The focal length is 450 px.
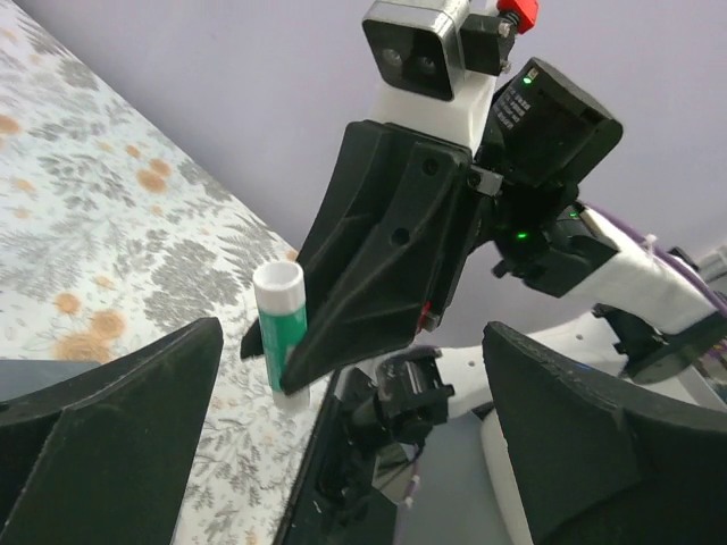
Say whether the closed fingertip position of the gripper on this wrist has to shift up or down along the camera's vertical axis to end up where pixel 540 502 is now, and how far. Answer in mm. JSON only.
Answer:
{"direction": "down", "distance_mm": 35}

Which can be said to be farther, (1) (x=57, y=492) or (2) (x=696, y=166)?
(2) (x=696, y=166)

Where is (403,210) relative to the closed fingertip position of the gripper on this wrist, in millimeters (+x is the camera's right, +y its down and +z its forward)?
(23, -47, 45)

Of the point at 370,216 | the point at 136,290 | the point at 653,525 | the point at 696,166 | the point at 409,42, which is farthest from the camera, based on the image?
the point at 696,166

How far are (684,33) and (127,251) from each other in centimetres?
69.7

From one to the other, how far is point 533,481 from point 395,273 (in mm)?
114

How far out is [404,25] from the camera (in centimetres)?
17.6

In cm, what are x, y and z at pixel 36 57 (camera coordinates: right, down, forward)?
(-41.8, -28.9, 58.0)

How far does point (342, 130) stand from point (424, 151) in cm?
49.5

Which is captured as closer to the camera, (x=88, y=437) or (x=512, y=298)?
(x=88, y=437)

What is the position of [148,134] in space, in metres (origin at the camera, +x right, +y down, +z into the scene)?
(-0.300, -0.207, 0.644)

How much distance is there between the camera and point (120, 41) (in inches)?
25.79

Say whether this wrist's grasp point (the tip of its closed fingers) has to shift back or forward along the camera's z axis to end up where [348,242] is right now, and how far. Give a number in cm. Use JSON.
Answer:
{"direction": "forward", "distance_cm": 6.0}

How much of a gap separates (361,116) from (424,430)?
17.13 inches

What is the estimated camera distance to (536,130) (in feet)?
0.785

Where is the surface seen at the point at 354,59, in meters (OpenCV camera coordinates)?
(0.001, -0.299, 0.609)

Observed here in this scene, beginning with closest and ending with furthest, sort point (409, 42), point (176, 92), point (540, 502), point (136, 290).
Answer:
1. point (540, 502)
2. point (409, 42)
3. point (136, 290)
4. point (176, 92)

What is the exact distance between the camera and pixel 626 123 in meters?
0.582

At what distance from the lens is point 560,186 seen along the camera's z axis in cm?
26.3

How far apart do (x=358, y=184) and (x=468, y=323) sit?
627 mm

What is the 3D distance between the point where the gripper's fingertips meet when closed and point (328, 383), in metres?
0.455

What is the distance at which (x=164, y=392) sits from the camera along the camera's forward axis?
0.106 m

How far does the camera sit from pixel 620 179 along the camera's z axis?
2.023 ft

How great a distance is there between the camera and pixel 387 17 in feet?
0.591

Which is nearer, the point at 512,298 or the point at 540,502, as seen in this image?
the point at 540,502

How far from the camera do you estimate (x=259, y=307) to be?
0.173 m

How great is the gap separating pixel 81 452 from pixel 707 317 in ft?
1.655
